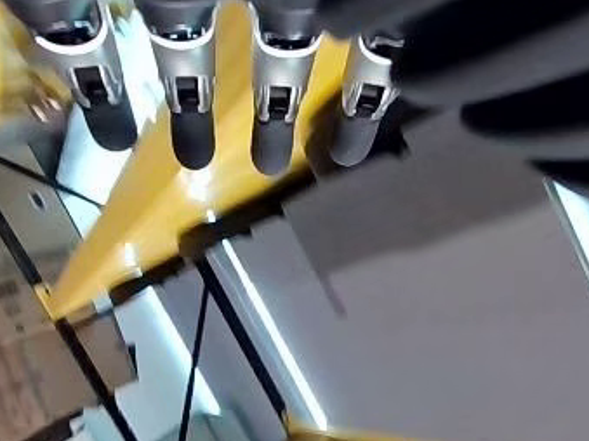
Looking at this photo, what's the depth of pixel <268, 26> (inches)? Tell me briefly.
Pixel <268, 26> lies at roughly 4.8 inches from the camera.
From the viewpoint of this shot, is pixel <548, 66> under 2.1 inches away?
no
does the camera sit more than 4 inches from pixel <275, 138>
yes
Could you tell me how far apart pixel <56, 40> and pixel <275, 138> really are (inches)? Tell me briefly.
The real-world distance between pixel <56, 40> and pixel <275, 138> is approximately 3.6 inches.
